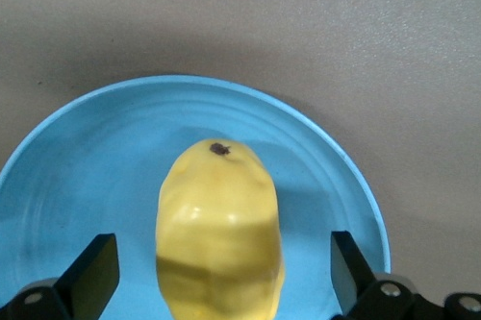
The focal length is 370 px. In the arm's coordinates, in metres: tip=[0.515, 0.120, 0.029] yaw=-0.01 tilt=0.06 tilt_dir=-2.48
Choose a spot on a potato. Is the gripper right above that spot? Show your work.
Potato: at (218, 239)
Going straight down, the gripper lands at: (226, 251)
Error right in the picture ≈ 0.002 m
Error up in the picture ≈ 0.022 m
Picture right, in the arm's axes = (cos(yaw), sin(yaw)) = (cos(-0.01), sin(-0.01)) = (1.000, -0.010)
Picture up, in the arm's axes = (-sin(yaw), cos(yaw)) = (0.010, 1.000)
Move = error right * picture right + error up * picture up = 0.002 * (1.000, -0.010) + 0.022 * (0.010, 1.000) = (0.002, 0.022) m
New position = tip + move = (0.515, 0.120) + (0.002, 0.022) = (0.517, 0.142) m
Distance to move = sqrt(0.002^2 + 0.022^2) = 0.022 m
Lined up (within 0.02 m)? 0.022 >= 0.02, so no
